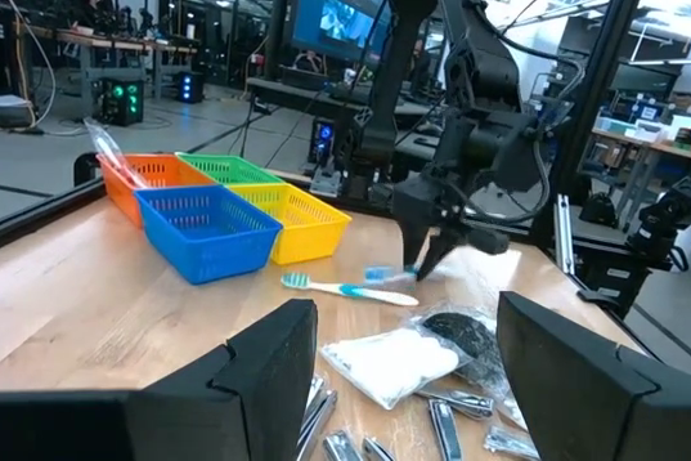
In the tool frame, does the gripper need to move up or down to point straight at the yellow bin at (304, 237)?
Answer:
Down.
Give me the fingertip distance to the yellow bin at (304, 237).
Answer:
Around 40.7 cm.
